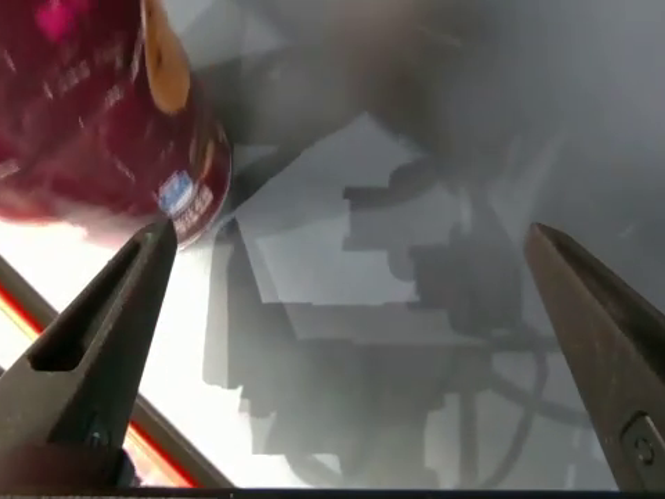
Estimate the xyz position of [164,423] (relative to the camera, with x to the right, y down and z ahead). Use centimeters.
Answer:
(-6.0, 6.2, 16.0)

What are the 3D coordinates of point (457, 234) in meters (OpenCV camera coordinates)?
(0.050, -0.006, 0.181)

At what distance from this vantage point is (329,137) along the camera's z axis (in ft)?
0.600

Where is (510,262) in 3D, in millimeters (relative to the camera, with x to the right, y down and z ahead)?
(70, 5, 181)

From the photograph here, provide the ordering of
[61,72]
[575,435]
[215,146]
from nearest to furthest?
1. [61,72]
2. [215,146]
3. [575,435]

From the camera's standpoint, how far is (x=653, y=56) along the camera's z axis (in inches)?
7.98

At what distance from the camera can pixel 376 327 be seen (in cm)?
17.1

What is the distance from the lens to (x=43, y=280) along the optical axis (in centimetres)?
16.1

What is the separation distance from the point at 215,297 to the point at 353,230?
0.191 ft

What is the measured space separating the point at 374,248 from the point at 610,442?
10.2 centimetres

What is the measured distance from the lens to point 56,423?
0.211 feet

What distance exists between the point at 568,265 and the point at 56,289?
0.539 ft

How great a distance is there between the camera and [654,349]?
3.31 inches

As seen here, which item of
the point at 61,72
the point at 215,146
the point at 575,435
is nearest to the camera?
the point at 61,72

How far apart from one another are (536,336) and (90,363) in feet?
0.516

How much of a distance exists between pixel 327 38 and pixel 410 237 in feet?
0.299

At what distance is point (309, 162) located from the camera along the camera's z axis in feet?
0.592

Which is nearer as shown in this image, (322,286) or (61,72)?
(61,72)

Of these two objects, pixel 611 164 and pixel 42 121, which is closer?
pixel 42 121

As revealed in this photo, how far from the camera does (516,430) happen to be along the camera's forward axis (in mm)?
169

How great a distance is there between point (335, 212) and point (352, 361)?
57mm

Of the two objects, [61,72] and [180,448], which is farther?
[180,448]

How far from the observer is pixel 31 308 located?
159 millimetres
